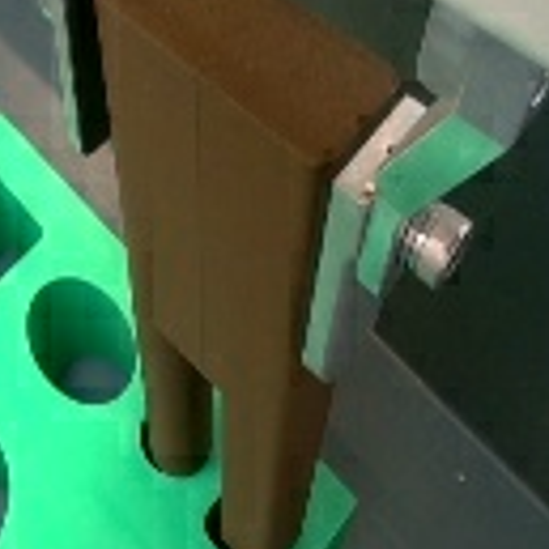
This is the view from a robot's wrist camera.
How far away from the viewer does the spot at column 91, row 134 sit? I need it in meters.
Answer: Approx. 0.159 m
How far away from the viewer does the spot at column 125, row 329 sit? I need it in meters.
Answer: Approx. 0.290 m
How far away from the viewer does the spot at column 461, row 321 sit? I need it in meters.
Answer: Approx. 0.309 m
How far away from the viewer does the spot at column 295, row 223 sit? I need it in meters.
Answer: Approx. 0.121 m
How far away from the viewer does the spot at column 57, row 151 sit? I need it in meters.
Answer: Approx. 0.399 m
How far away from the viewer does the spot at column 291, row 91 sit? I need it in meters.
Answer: Approx. 0.119 m
